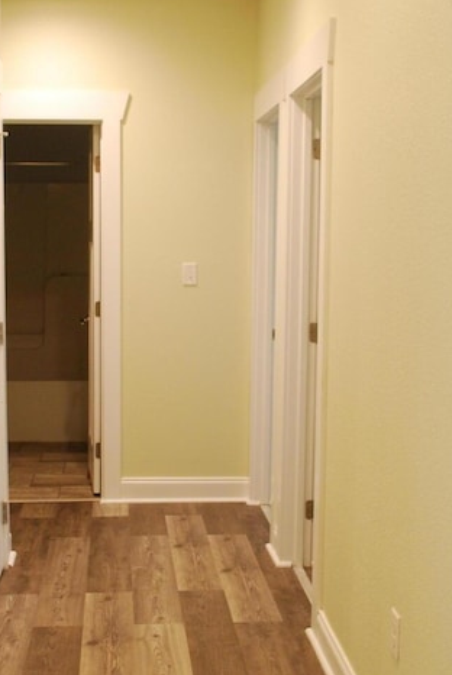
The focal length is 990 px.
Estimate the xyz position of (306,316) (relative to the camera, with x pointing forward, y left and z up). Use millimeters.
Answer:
(4000, -323, 85)

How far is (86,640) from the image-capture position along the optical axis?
3.44 m

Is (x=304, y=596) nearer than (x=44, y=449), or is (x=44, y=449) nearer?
(x=304, y=596)

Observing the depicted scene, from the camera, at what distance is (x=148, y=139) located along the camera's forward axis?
4.97m

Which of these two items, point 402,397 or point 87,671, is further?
point 87,671

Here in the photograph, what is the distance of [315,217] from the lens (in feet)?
13.1

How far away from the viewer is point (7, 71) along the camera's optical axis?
483cm

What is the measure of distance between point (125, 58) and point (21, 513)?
2.34 meters

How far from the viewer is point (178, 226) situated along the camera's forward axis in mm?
5043

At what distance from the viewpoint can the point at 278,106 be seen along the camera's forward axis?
4276 mm

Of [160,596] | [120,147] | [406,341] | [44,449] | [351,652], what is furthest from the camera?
[44,449]

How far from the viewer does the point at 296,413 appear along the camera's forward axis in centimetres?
412

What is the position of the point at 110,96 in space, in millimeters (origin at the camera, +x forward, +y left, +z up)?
(4891, 572, 1195)

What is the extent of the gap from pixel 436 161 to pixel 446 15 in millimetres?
303

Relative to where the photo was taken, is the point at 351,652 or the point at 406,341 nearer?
the point at 406,341

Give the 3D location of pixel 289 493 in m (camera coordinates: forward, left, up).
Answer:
(4.17, -0.26, -0.65)

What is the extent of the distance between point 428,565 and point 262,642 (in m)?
1.38

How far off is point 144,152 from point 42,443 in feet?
7.87

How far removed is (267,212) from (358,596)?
246 cm

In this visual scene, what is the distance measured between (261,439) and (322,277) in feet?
5.85

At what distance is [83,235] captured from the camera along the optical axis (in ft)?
21.8

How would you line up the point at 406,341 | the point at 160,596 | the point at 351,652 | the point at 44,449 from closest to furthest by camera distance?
the point at 406,341 → the point at 351,652 → the point at 160,596 → the point at 44,449

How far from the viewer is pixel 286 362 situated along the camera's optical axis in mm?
4134
